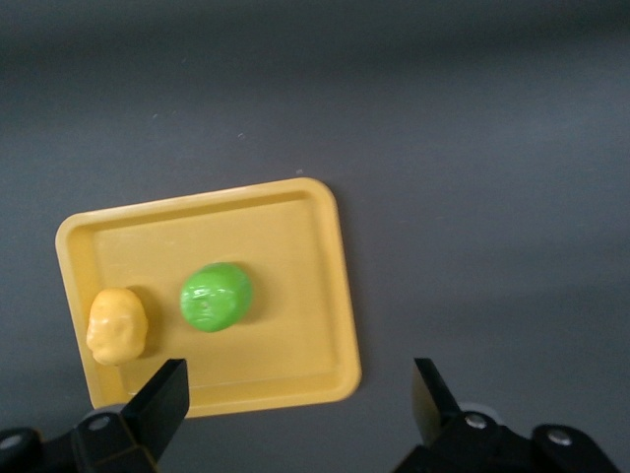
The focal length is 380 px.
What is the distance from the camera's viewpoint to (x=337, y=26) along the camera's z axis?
42.7 cm

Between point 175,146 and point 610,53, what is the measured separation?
503mm

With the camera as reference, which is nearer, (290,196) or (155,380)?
(155,380)

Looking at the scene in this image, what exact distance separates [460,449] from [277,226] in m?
0.38

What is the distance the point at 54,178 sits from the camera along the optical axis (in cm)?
46.0

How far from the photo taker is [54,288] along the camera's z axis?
47.5 centimetres

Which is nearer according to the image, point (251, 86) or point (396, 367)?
point (251, 86)

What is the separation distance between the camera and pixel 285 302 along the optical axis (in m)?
0.46

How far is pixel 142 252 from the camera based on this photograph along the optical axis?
46.4 centimetres

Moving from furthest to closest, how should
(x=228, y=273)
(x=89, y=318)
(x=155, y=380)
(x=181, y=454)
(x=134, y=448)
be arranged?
(x=181, y=454), (x=89, y=318), (x=228, y=273), (x=155, y=380), (x=134, y=448)

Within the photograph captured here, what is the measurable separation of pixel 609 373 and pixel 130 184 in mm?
625

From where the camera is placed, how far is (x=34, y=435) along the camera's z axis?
10.1 centimetres

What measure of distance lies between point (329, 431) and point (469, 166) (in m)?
0.37

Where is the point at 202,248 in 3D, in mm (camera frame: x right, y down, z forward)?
(-139, 13, 460)

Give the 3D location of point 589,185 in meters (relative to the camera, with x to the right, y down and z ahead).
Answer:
(0.314, -0.060, 0.436)

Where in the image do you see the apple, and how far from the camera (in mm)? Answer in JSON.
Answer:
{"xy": [217, 298], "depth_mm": 402}

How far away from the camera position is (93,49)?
1.444 feet

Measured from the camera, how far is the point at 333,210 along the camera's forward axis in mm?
423
